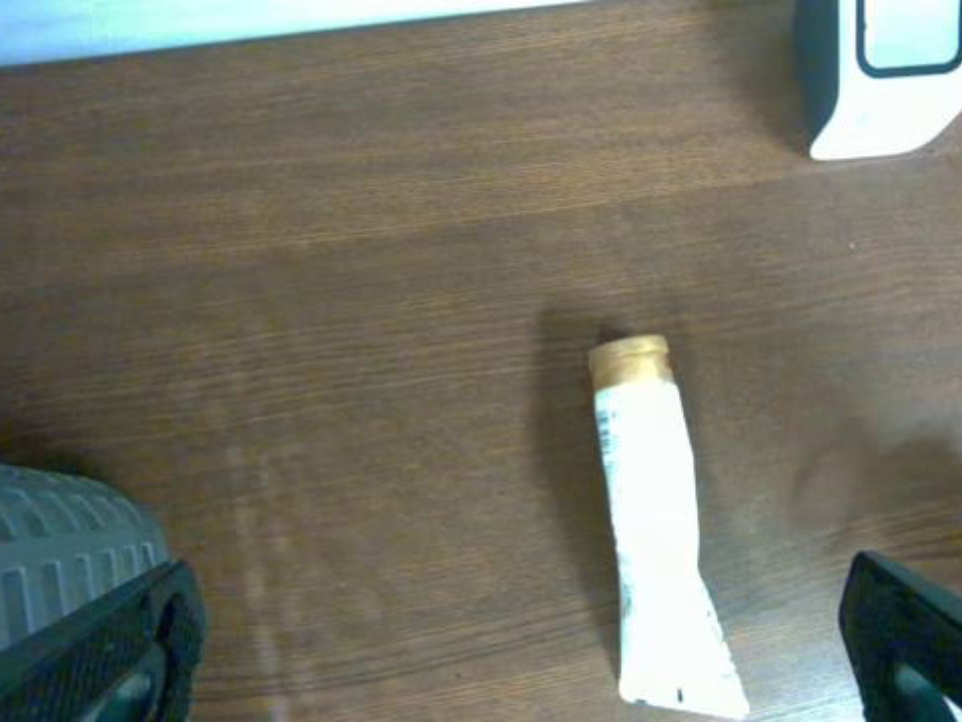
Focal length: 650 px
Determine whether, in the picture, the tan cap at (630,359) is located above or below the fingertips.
above
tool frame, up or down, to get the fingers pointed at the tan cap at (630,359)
down
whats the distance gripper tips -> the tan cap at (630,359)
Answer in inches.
11.6
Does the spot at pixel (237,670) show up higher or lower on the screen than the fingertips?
lower
